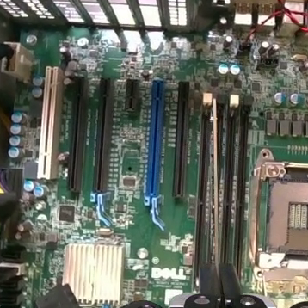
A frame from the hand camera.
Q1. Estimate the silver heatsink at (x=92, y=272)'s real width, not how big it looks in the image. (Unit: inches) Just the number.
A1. 1.7

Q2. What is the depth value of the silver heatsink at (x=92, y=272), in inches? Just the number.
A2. 10.1

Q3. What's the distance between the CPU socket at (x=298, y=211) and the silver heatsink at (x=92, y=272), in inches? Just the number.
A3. 6.6

